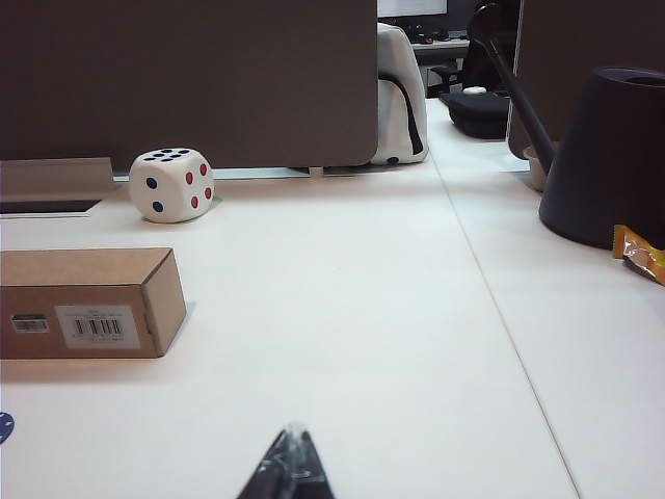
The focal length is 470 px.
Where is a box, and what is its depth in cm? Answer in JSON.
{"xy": [89, 300], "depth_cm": 35.5}
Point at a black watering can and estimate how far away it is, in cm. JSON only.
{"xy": [613, 155], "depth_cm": 47.5}
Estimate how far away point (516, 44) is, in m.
0.66
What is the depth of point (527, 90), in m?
0.68
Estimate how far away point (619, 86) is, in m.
0.46
